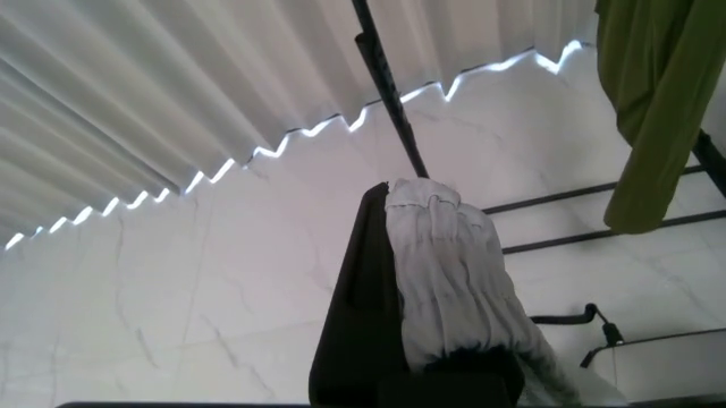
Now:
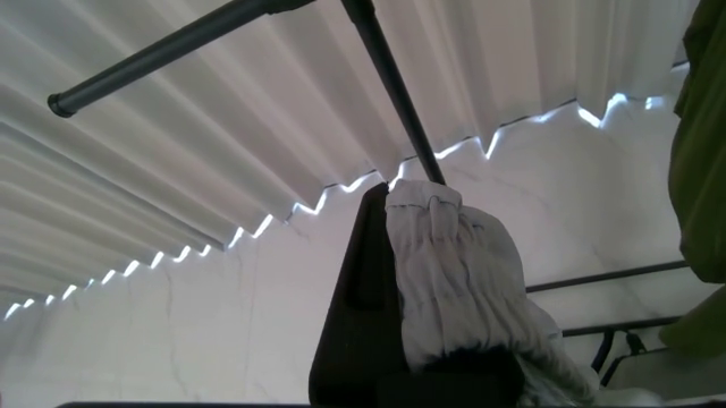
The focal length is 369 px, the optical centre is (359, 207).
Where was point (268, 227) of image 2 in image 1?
[227, 171]
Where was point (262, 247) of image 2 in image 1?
[219, 192]
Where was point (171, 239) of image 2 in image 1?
[129, 182]
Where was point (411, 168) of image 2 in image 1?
[373, 112]
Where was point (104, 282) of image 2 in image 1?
[53, 231]
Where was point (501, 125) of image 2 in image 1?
[463, 70]
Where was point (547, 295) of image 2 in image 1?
[499, 217]
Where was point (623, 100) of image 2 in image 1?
[578, 47]
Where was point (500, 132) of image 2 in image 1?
[461, 77]
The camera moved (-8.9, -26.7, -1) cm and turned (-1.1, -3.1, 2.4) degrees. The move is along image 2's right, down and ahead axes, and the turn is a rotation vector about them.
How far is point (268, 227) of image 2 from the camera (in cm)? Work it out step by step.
Same point in image 1: (227, 171)
Lens distortion: small
Corrected for the turn = (227, 171) rotated by (1.1, 3.1, -2.4) degrees = (247, 170)
Shift in y = 170 - 227 = -57 px
Pixels from centre = 170 - 207 = -37 px
Depth = (focal length × move down - pixels from centre × move ahead) / shift = (369 × (-26.7) - (-37) × (-1)) / (-57) = (-9852.3 - 37) / (-57) = -9889.3 / (-57) = 173.5 cm
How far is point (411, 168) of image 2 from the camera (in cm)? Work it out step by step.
Same point in image 1: (373, 112)
Lens distortion: small
Corrected for the turn = (373, 112) rotated by (1.1, 3.1, -2.4) degrees = (389, 103)
Shift in y = 103 - 168 = -65 px
Pixels from centre = 103 - 207 = -104 px
Depth = (focal length × move down - pixels from centre × move ahead) / shift = (369 × (-26.7) - (-104) × (-1)) / (-65) = (-9852.3 - 104) / (-65) = -9956.3 / (-65) = 153.2 cm
